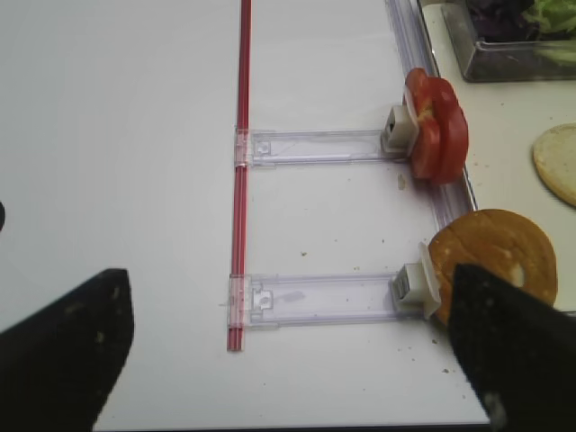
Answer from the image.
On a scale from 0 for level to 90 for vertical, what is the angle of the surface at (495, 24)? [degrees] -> 5
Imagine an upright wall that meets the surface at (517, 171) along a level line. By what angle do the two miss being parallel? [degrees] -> 89
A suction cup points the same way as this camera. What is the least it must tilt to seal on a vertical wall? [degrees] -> 63
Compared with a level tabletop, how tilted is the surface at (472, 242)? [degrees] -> 42
